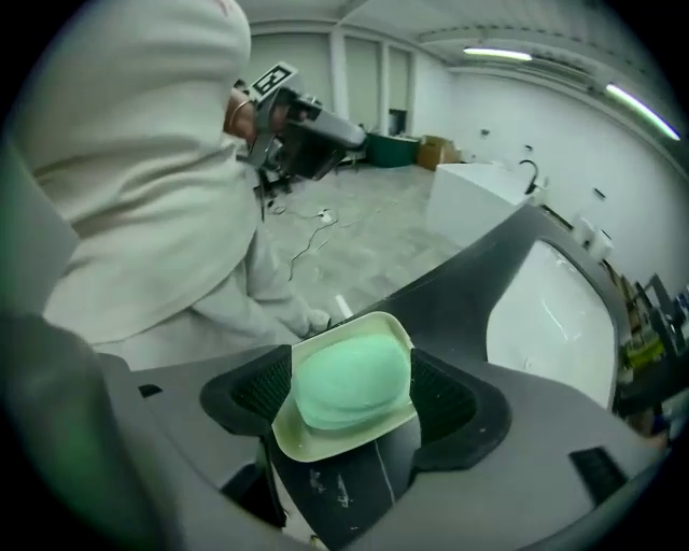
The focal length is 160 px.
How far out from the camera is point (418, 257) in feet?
4.081

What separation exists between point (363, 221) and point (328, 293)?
2.901 ft

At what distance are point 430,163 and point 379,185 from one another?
165.6cm

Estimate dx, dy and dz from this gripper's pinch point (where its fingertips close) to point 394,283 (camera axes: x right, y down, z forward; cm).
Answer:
(33.9, 4.5, 98.8)

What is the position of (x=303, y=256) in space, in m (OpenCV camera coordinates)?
(-0.358, -0.105, 1.304)

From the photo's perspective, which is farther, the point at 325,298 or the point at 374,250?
the point at 374,250

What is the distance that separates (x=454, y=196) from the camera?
1.174 metres

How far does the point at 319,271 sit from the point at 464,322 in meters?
1.099

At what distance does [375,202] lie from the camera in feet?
6.077

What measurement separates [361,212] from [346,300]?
1.084 m

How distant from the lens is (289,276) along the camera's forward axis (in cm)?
118.4

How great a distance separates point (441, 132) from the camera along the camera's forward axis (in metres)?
3.275

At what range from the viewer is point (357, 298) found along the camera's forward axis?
1.033 metres

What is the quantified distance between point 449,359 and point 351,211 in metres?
1.759

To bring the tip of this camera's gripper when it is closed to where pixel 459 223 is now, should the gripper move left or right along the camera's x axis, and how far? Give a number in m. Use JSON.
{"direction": "right", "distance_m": 0.997}

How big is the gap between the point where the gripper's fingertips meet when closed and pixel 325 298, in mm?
957

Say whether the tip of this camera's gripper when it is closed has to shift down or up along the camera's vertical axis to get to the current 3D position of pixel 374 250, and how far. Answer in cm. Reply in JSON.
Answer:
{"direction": "up", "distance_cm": 21.2}

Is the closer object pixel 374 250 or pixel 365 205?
pixel 374 250

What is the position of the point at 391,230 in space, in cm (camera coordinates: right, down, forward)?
(42.3, -36.5, 148.1)

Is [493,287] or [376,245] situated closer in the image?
[493,287]

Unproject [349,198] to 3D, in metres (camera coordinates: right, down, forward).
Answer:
(0.034, -0.889, 1.937)

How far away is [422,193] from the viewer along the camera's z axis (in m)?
2.059

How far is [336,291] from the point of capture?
1081mm

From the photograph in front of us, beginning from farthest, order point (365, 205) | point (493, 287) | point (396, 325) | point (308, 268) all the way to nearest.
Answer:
point (365, 205) > point (308, 268) > point (493, 287) > point (396, 325)

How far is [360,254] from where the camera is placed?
1.292 m

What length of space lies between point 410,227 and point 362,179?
1.403m

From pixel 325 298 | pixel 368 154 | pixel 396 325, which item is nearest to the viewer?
pixel 396 325
